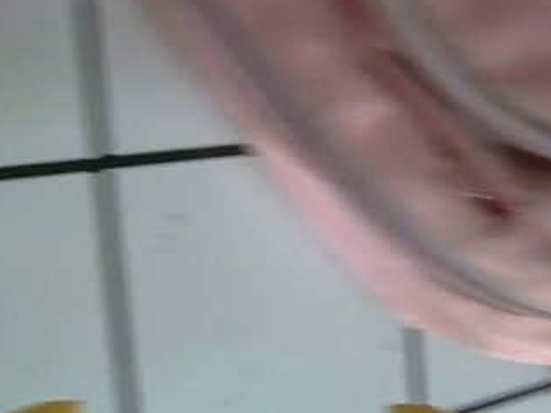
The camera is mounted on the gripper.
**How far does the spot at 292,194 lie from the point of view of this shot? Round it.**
21 centimeters

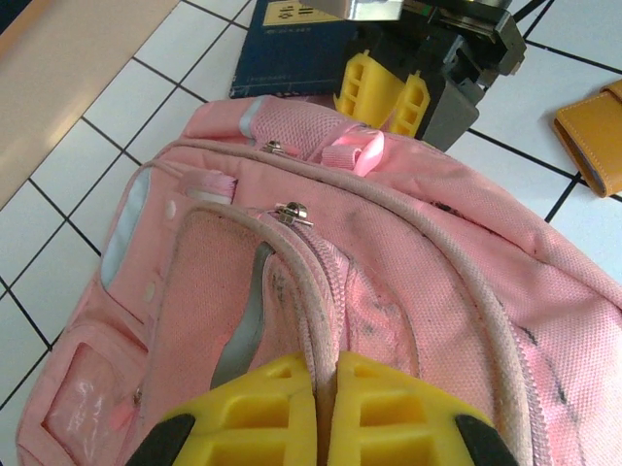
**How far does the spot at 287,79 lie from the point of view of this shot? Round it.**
38 centimeters

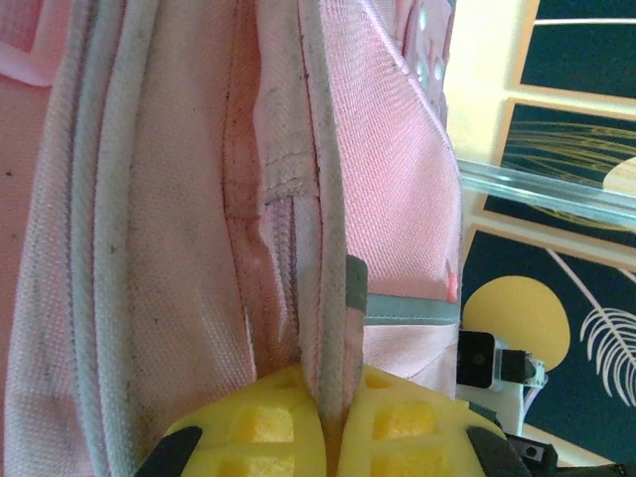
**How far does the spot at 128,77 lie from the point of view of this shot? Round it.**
8 centimeters

